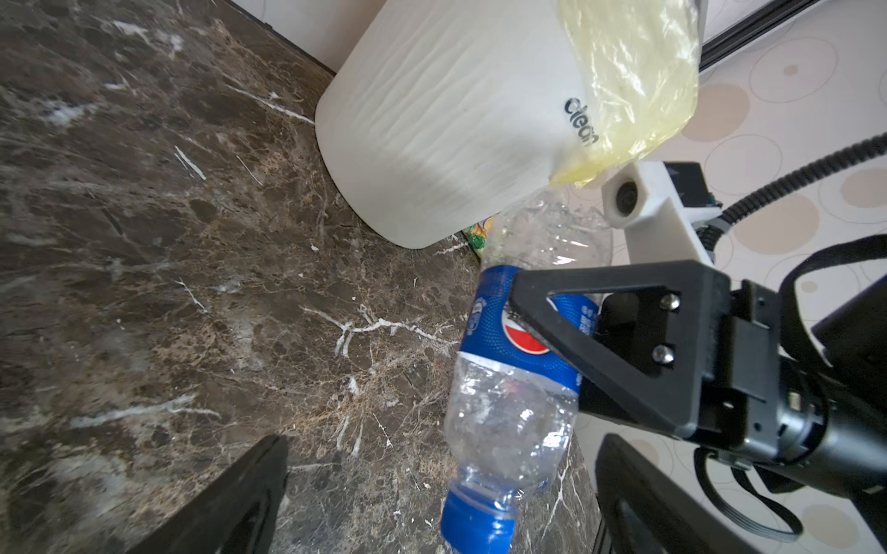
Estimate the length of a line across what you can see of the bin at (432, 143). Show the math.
Physical size ≈ 34.0 cm
Opposite edges: (315, 124), (685, 124)
Size in pixels = 685 - 315 = 370 px
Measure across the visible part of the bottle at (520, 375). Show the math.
Physical size ≈ 5.5 cm
Opposite edges: (456, 362), (580, 388)
Size in pixels = √((580 - 456)² + (388 - 362)²) = 127 px
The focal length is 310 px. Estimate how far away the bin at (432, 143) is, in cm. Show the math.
Depth = focal length · physical size / size in pixels = 310 · 34.0 / 370 = 28.5 cm
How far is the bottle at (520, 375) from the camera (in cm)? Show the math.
Depth = focal length · physical size / size in pixels = 310 · 5.5 / 127 = 13.4 cm
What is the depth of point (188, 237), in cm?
20.8
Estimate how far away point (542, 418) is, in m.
0.129
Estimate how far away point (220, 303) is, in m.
0.210
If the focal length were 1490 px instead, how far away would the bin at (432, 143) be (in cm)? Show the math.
Depth = focal length · physical size / size in pixels = 1490 · 34.0 / 370 = 136.9 cm
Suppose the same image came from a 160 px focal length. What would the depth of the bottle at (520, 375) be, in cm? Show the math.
Depth = focal length · physical size / size in pixels = 160 · 5.5 / 127 = 6.9 cm
